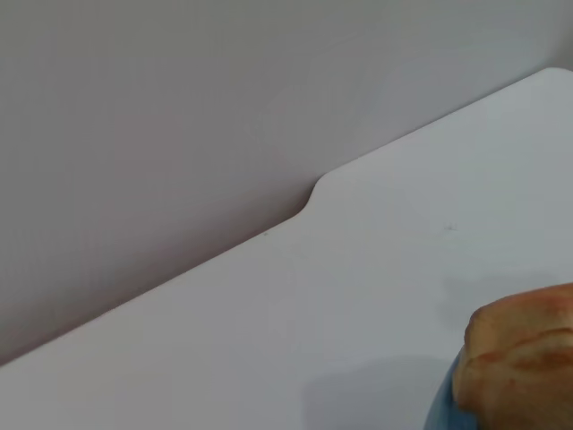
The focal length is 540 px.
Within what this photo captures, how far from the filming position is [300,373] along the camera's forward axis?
0.310 m

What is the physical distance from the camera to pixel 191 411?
0.288m

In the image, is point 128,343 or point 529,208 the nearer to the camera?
point 128,343

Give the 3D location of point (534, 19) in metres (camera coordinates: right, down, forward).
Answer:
(0.243, -0.190, 0.528)

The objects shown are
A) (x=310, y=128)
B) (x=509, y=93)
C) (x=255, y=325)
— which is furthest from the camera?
(x=509, y=93)

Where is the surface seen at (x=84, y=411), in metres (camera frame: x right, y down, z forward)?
(-0.101, 0.100, 0.283)

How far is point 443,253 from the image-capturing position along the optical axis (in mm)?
390

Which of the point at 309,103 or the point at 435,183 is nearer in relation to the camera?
the point at 309,103

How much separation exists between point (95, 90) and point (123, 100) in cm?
1.6

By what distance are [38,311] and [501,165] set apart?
38.0 centimetres

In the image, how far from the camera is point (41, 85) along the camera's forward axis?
241 mm

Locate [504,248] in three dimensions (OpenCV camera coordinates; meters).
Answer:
(0.163, 0.023, 0.399)

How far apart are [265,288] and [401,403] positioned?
10.8 cm

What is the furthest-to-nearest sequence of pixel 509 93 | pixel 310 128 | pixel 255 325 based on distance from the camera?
pixel 509 93, pixel 310 128, pixel 255 325

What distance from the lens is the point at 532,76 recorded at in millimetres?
600

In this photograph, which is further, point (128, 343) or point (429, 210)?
point (429, 210)

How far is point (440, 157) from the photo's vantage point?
1.564 feet

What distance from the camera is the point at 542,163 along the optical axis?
1.581ft

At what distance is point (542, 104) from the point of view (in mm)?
557

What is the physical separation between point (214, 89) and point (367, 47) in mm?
129

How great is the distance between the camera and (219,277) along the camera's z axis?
35.6 centimetres

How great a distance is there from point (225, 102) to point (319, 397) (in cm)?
17.6

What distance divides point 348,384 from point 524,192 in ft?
0.800
